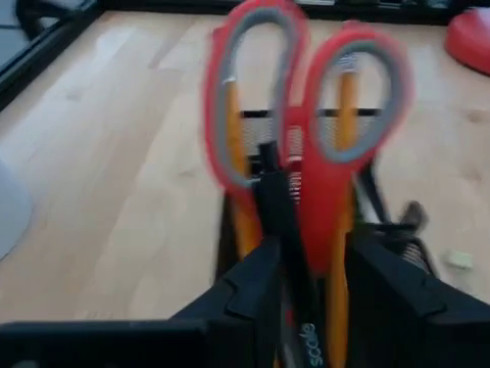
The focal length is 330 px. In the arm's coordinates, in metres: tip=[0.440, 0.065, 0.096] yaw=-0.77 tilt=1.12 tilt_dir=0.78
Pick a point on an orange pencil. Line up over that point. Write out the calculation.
Orange pencil: at (241, 204)
Where the gripper would land: (310, 245)
Error right in the picture ≈ -0.022 m
Error up in the picture ≈ 0.005 m
Picture right, in the arm's axes = (cos(yaw), sin(yaw)) = (cos(-0.77), sin(-0.77)) = (0.718, -0.696)
Picture up, in the arm's axes = (-sin(yaw), cos(yaw)) = (0.696, 0.718)
Move = error right · picture right + error up · picture up = -0.022 · (0.718, -0.696) + 0.005 · (0.696, 0.718) = (-0.012, 0.019) m
New position = tip + move = (0.440, 0.065) + (-0.012, 0.019) = (0.428, 0.084) m
Distance to move = √((-0.012)² + 0.019²) = 0.022 m
Already lined up (within 0.02 m)? 0.022 ≥ 0.02, so no
